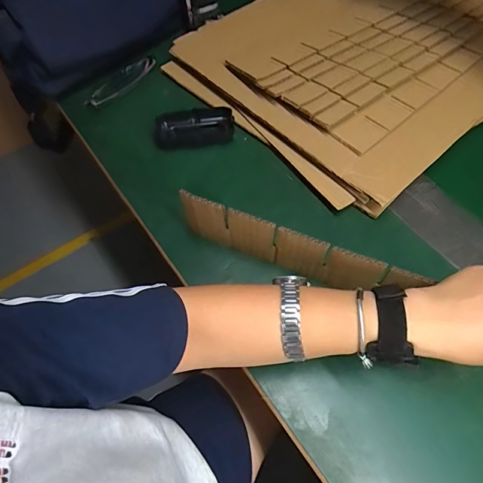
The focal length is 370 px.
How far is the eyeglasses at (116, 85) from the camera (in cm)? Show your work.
Endpoints: (86, 105), (155, 59)
Physical size: about 12.9 cm
Apparent size = sqrt((155 - 86)^2 + (105 - 59)^2) = 83 px
Depth = focal length * physical size / apparent size = 370 * 12.9 / 83 = 57.5 cm
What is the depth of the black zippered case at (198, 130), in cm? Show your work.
Endpoints: (153, 132), (234, 125)
Physical size: about 11.7 cm
Apparent size = sqrt((234 - 153)^2 + (132 - 125)^2) = 81 px
Depth = focal length * physical size / apparent size = 370 * 11.7 / 81 = 53.4 cm
